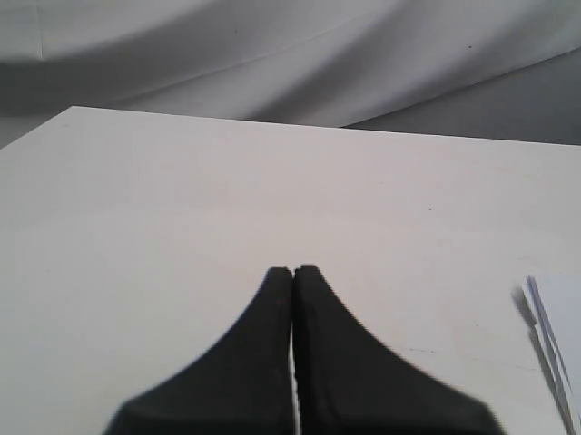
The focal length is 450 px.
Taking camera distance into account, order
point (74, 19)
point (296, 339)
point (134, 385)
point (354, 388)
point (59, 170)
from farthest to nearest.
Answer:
point (74, 19)
point (59, 170)
point (134, 385)
point (296, 339)
point (354, 388)

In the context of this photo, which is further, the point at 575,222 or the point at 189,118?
the point at 189,118

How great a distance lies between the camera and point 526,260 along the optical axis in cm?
42.7

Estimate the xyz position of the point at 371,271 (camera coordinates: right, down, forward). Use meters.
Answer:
(0.076, 0.068, 0.409)

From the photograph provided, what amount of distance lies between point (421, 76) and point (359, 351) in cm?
86.7

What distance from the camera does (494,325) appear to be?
357 millimetres

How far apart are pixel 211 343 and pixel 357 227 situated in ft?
0.653

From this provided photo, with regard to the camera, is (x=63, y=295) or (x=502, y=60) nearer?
(x=63, y=295)

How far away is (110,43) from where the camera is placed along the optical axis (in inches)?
33.24

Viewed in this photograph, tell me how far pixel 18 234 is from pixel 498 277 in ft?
1.502

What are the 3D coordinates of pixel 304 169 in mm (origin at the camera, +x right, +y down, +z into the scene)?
(20, -36, 572)

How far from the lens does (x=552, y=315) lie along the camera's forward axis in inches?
13.75

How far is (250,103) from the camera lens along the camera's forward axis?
900mm

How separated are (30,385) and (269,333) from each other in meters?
0.298

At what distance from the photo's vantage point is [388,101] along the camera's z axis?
895 mm

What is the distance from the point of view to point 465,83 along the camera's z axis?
87.3cm

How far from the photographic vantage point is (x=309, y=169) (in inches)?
22.52

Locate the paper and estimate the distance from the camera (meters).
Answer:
[554, 335], 0.333 meters
